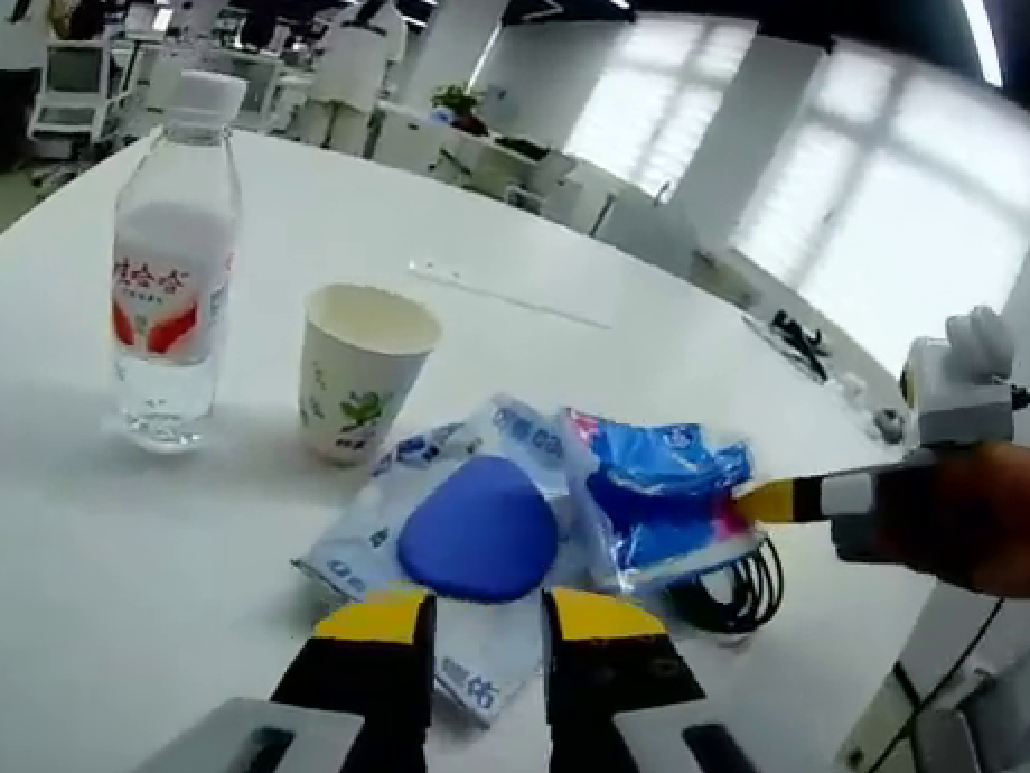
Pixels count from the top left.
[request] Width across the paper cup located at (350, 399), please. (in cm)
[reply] 5.6 centimetres
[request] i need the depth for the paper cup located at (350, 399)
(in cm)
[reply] 22.6 centimetres
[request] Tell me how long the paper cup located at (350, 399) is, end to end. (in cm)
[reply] 9.6 centimetres
